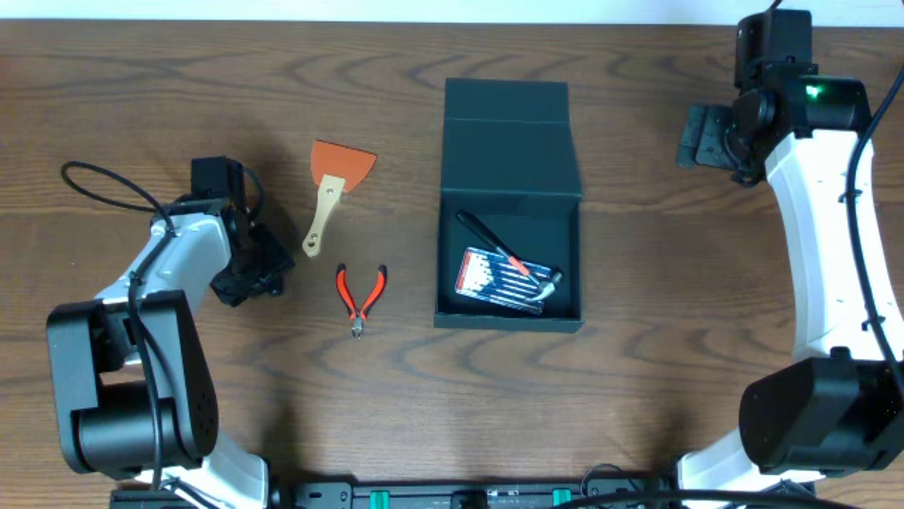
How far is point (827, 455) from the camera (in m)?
0.467
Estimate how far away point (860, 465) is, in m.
0.473
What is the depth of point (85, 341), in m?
0.453
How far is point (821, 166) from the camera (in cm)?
48.1
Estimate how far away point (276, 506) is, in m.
0.694
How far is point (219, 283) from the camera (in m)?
0.825
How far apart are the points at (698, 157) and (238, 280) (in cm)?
56.0
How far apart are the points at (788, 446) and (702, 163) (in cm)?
33.6
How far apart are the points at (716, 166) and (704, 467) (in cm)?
31.3
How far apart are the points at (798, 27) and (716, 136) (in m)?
0.150
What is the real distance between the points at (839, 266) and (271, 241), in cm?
63.7
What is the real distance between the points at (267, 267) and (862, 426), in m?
0.655
